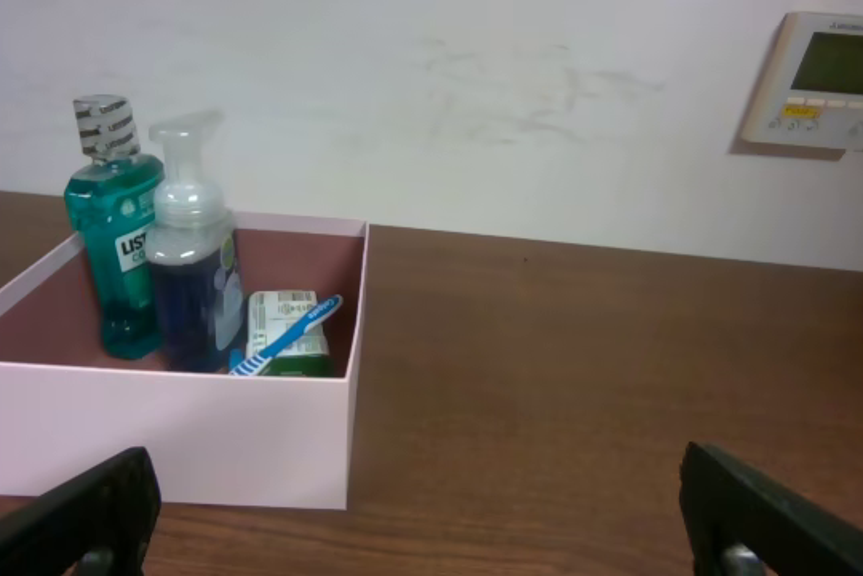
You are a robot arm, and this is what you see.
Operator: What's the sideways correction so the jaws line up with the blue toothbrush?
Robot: 3.3 inches left.
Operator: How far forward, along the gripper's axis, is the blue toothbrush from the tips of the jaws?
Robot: About 9.3 inches.
